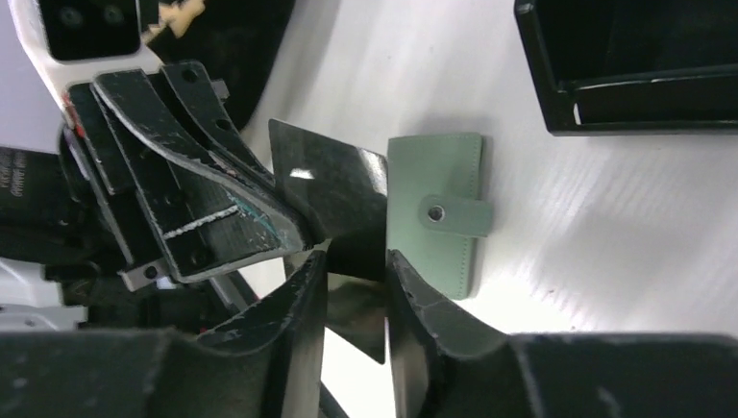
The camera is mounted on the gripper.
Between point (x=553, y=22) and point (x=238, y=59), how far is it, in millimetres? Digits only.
343
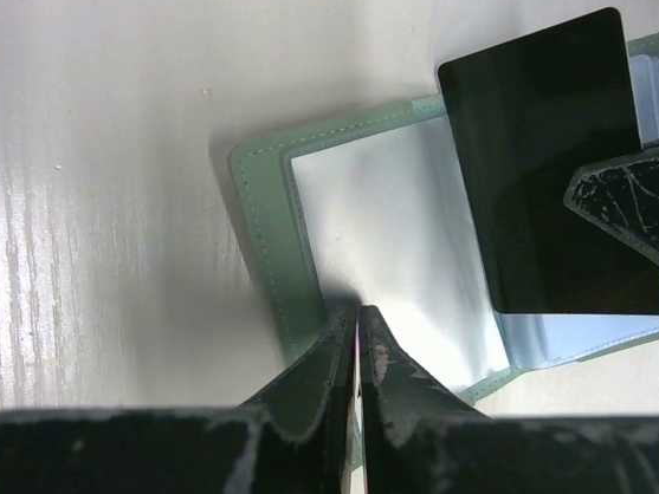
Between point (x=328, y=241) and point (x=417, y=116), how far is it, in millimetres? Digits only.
49
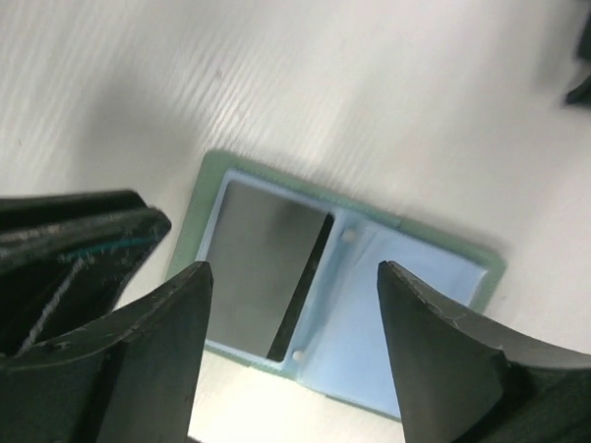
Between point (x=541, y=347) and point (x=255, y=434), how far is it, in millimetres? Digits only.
206
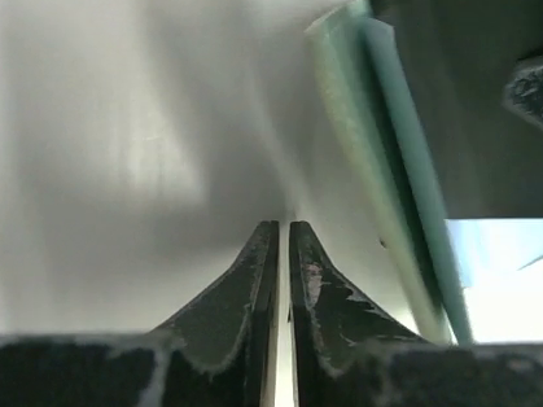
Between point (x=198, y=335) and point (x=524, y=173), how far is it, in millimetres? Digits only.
108
